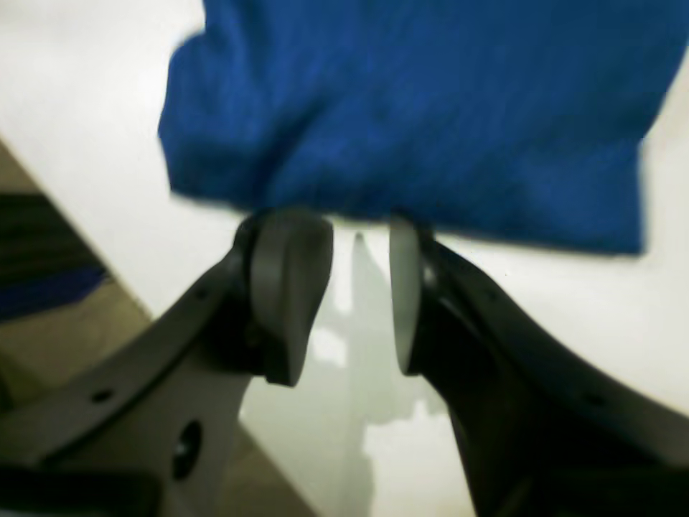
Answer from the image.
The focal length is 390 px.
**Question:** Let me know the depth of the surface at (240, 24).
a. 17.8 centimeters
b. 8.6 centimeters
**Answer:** a

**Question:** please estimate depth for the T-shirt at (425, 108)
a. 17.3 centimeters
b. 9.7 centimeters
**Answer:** a

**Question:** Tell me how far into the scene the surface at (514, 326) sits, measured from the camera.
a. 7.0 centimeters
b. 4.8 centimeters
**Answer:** a

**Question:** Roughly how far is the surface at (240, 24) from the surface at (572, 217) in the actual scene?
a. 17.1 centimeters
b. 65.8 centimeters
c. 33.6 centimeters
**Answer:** a

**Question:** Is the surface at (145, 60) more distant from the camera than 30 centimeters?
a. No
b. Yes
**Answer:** a

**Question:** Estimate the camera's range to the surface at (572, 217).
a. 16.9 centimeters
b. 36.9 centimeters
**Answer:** a

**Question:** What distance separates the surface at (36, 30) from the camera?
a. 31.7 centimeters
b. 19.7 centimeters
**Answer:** b

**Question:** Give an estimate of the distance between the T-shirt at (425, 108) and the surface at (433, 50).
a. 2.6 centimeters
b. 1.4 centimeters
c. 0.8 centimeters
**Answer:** a

